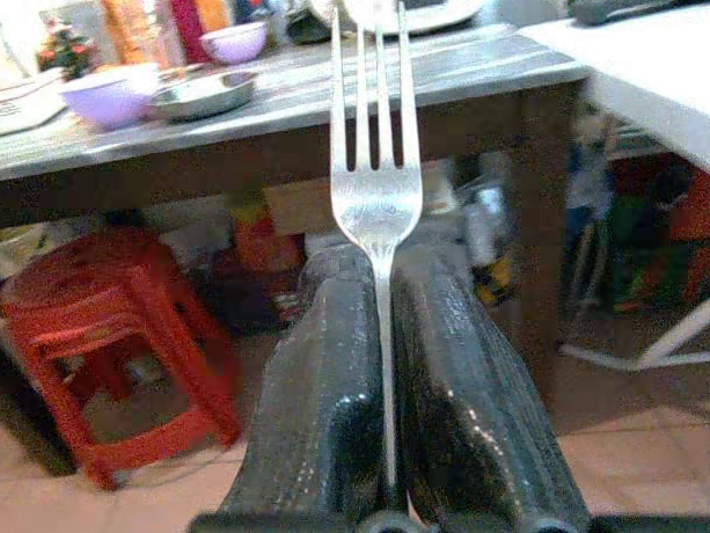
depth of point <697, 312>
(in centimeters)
67.4
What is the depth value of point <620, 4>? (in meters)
0.658
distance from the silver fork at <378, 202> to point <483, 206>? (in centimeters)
104.7
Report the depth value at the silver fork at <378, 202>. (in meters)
0.109
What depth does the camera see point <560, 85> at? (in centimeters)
53.3
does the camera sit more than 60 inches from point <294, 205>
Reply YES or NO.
NO
